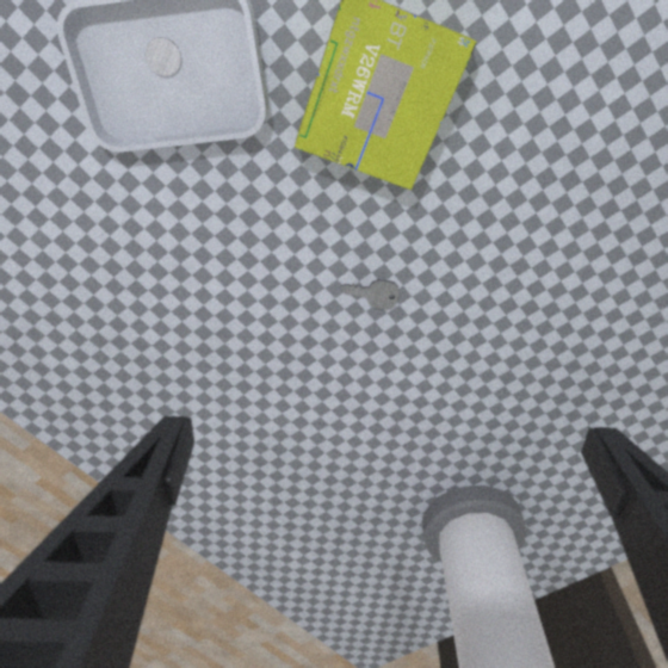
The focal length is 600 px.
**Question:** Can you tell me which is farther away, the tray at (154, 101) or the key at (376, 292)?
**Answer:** the key

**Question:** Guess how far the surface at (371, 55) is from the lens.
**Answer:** 322 mm

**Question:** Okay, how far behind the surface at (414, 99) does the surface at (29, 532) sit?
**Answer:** 1320 mm

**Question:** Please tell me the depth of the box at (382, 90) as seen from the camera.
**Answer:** 332 mm

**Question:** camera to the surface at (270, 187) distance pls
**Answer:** 388 mm

